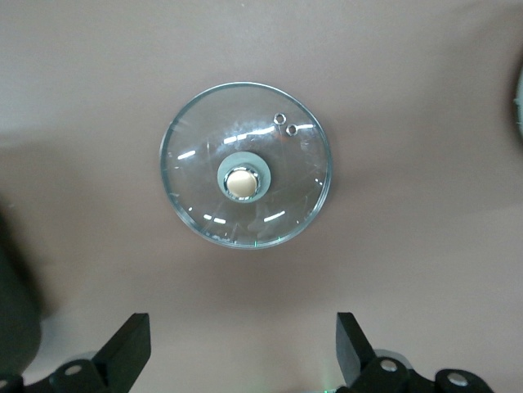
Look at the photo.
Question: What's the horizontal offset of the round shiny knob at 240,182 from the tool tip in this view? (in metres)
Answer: Just about 0.02 metres to the left.

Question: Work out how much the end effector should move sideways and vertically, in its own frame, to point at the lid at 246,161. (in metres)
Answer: The gripper should go 0.01 metres to the left and 0.09 metres up.

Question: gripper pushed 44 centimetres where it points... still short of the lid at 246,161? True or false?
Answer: false

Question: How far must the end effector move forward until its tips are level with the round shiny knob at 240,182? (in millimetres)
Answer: 232 millimetres forward.

